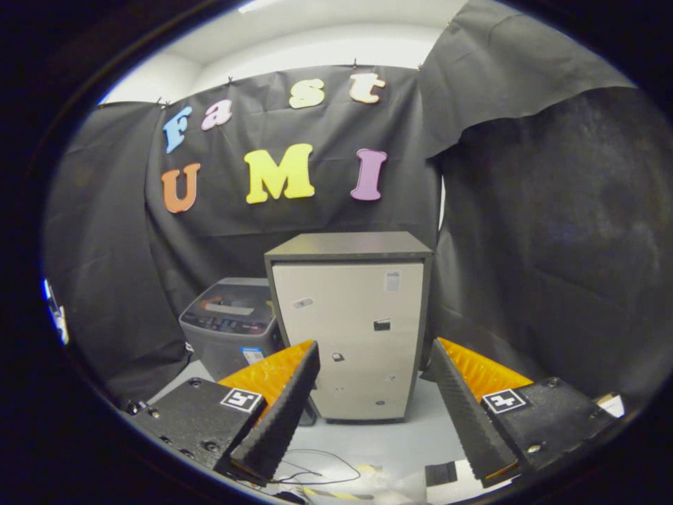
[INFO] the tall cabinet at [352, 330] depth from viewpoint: 58.2 centimeters
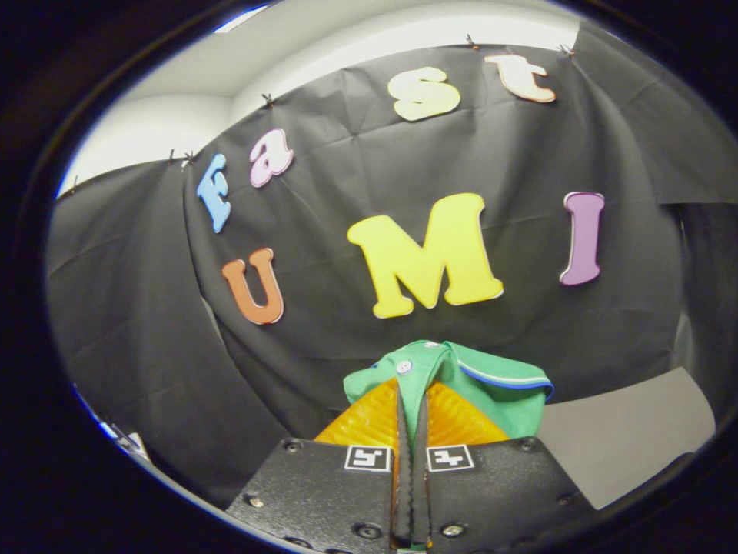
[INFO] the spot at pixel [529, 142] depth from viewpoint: 42.8 centimeters
